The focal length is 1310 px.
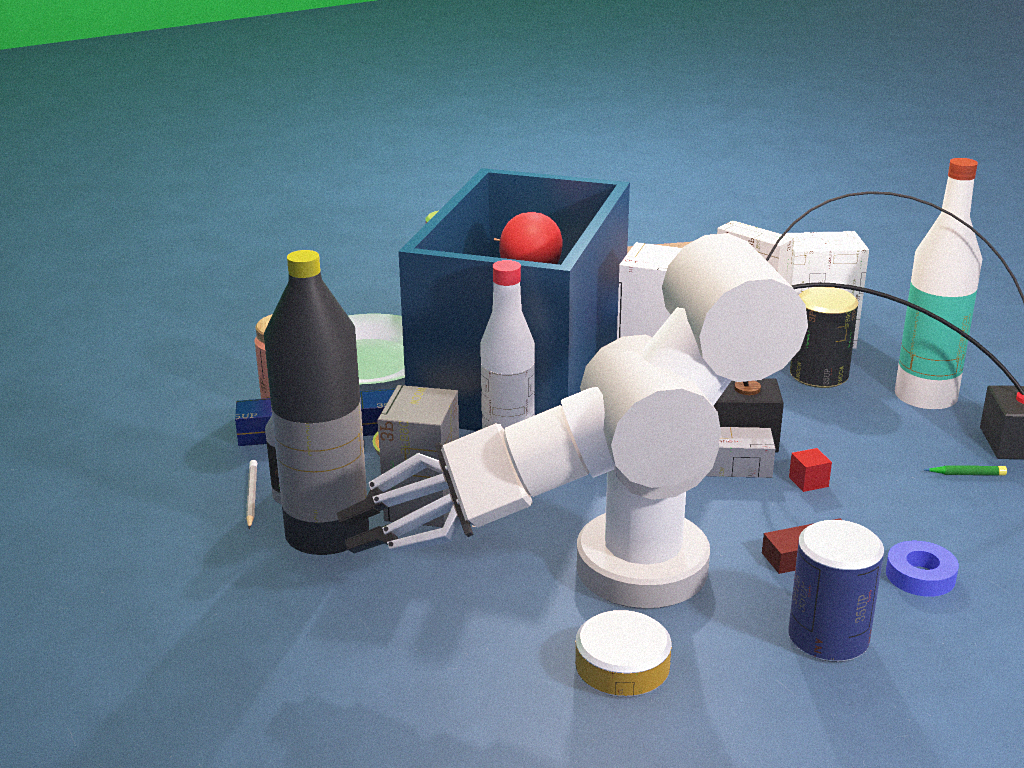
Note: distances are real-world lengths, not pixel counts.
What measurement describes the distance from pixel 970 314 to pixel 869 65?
1644mm

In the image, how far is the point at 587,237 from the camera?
1511mm

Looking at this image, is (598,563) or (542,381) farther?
(542,381)

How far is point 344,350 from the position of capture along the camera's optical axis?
1249 millimetres

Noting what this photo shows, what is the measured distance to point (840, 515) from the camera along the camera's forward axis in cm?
139.6

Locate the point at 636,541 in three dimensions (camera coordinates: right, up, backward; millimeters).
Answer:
(119, -150, -1251)

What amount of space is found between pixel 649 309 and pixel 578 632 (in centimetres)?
48.9

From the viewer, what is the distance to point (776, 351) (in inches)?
45.62

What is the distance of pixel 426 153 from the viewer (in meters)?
2.484

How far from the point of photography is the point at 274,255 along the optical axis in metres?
2.044

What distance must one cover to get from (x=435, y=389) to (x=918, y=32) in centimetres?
239.7

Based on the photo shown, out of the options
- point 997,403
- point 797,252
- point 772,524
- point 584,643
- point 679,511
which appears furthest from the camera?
point 797,252

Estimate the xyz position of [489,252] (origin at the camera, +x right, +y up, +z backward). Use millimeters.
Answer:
(-30, 178, -1768)

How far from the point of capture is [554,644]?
1211 mm

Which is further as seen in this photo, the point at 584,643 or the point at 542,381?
the point at 542,381

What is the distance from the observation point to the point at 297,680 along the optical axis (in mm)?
1170

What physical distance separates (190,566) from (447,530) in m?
0.304

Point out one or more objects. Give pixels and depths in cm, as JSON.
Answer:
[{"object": "bottle", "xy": [943, 297], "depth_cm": 152.9}]
